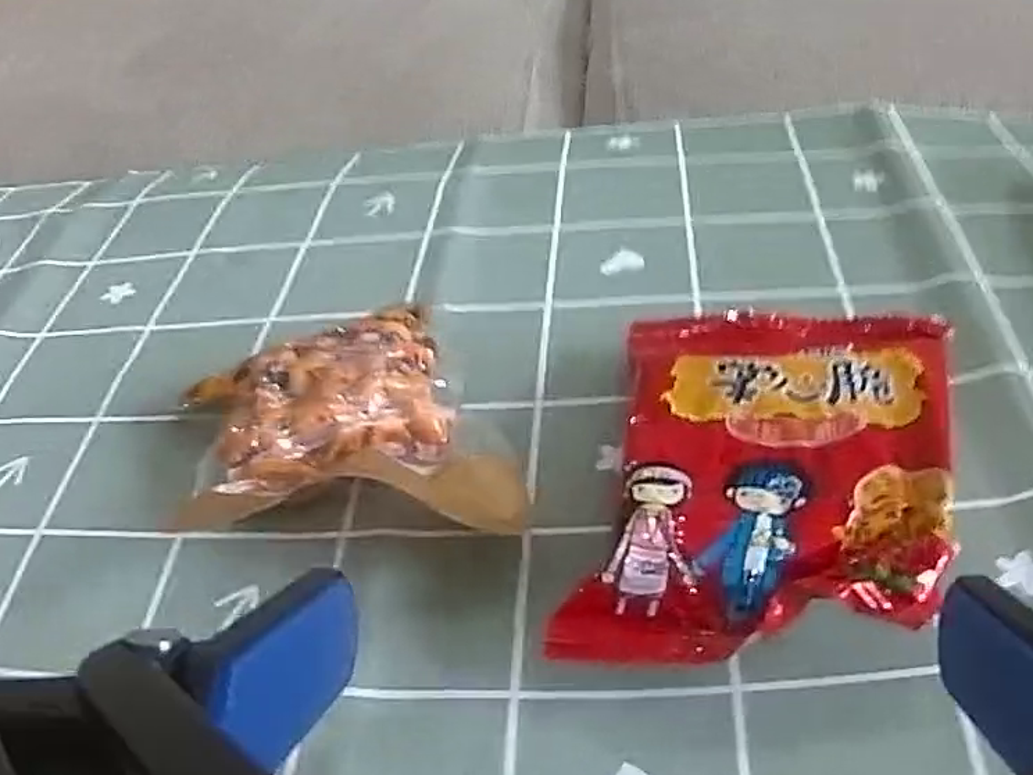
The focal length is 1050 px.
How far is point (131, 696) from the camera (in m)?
0.078
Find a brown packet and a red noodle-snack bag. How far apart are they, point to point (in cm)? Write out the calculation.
Brown packet: at (361, 397), depth ≈ 25.7 cm
Red noodle-snack bag: at (786, 454), depth ≈ 22.9 cm
Gap in the image plane ≈ 10.4 cm
Depth gap = 25.7 − 22.9 = 2.8 cm
Total distance = √(gap in the image plane² + depth gap²) = √(10.4² + 2.8²) = 10.8 cm
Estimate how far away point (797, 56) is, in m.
0.486
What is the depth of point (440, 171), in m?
0.407
